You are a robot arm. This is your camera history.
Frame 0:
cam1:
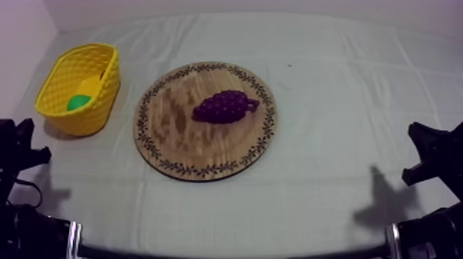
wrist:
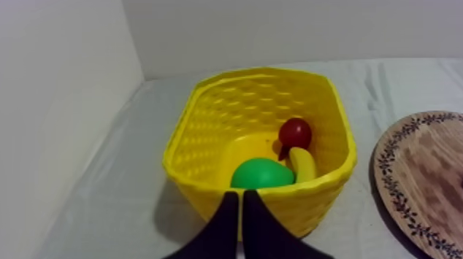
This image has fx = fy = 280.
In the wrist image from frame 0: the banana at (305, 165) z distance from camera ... 13.2 in
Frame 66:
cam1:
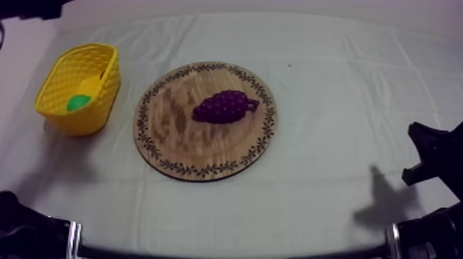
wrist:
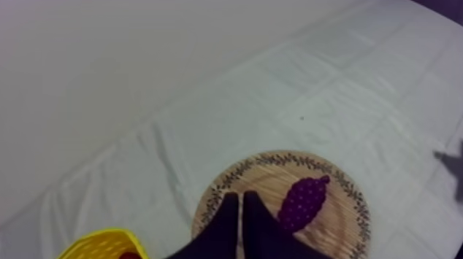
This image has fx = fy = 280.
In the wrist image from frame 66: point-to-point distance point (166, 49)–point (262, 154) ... 13.3 in
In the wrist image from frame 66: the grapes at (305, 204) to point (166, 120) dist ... 16.2 in
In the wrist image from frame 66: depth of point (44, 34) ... 18.0 in
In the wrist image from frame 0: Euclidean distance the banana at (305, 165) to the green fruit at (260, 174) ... 2.6 in
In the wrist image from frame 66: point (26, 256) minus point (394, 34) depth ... -11.6 in
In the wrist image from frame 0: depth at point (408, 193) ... 11.6 in
